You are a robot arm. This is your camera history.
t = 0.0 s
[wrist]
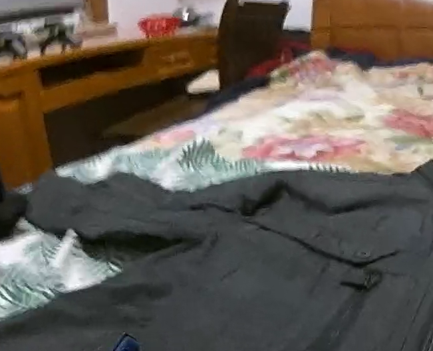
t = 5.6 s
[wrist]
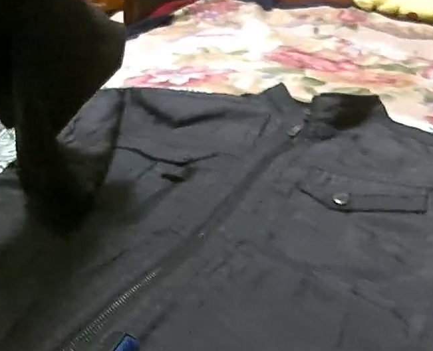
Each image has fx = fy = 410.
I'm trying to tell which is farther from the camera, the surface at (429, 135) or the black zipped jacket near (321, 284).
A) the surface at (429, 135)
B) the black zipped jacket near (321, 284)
A
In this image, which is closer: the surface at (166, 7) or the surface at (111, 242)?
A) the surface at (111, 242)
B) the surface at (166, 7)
A
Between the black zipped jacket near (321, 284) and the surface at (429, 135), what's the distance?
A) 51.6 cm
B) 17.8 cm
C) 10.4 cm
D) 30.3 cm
D
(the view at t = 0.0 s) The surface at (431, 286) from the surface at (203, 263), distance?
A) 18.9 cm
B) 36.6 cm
A
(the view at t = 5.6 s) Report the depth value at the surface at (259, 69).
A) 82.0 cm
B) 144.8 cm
A
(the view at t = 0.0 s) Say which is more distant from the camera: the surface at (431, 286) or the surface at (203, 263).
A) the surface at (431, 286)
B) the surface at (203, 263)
B
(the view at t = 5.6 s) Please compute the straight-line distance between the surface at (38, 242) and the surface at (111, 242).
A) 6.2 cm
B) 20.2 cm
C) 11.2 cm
A
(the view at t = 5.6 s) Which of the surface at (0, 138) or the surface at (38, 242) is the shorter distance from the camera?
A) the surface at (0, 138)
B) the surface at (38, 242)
B
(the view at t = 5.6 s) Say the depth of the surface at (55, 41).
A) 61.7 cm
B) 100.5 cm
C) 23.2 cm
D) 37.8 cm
C
